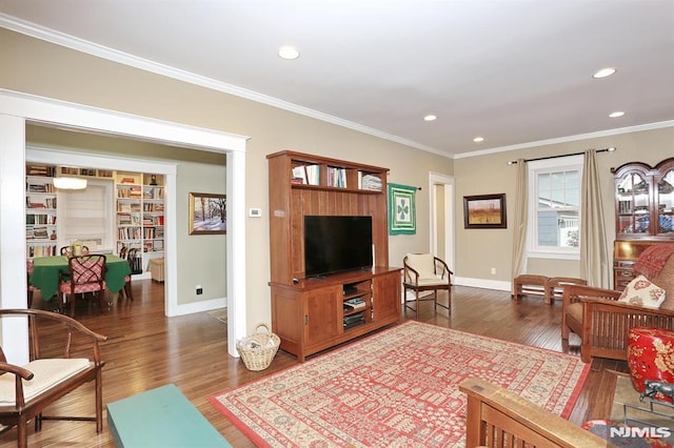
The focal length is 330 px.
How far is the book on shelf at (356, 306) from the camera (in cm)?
375.4
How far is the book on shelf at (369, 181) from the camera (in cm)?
433.6
